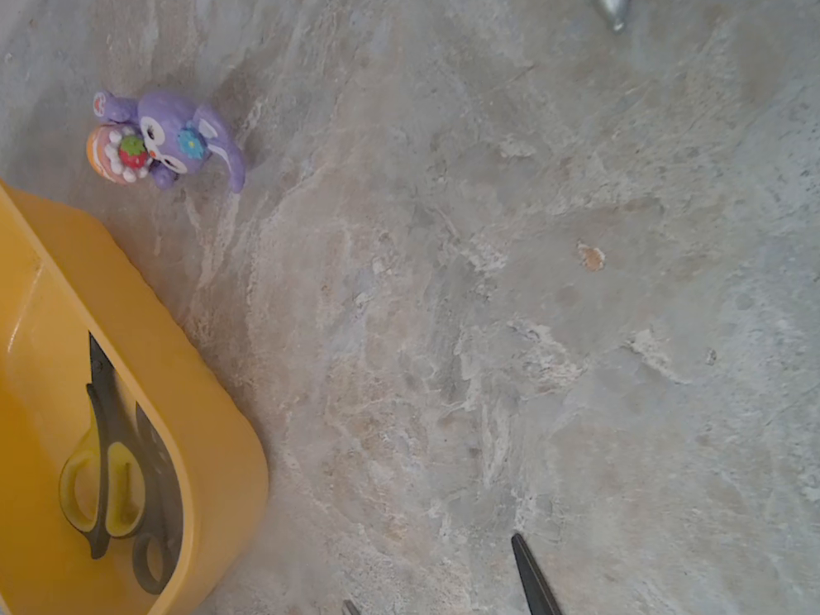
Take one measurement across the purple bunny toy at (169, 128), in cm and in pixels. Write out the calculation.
Physical span ~ 4.9 cm
Edge pixels: (166, 189), (172, 93)
Span in pixels = sqrt((172 - 166)**2 + (189 - 93)**2) = 96 px
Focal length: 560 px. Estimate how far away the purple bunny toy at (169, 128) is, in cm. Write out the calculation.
Depth = focal length * physical span / span in pixels = 560 * 4.9 / 96 = 28.6 cm
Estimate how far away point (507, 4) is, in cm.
22.1
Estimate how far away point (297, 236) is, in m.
0.278
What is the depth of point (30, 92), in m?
0.372
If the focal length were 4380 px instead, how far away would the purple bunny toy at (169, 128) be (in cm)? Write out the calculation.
Depth = focal length * physical span / span in pixels = 4380 * 4.9 / 96 = 223.6 cm
